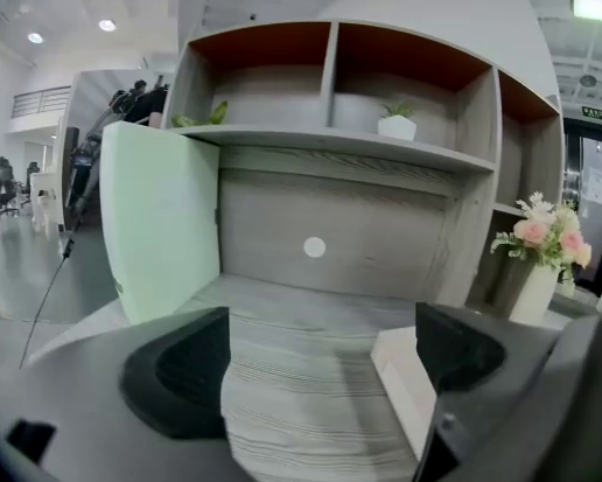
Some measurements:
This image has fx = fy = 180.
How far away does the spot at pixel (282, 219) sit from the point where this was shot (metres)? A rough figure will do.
0.41 metres.
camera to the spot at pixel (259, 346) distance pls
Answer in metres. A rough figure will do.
Roughly 0.27 metres from the viewpoint.
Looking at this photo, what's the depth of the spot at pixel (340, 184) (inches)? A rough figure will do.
Depth: 14 inches.
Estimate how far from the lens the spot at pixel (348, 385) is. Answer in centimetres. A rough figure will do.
21 centimetres.
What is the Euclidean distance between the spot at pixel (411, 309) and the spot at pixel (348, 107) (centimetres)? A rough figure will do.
Around 49 centimetres.
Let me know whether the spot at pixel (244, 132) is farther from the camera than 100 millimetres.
yes
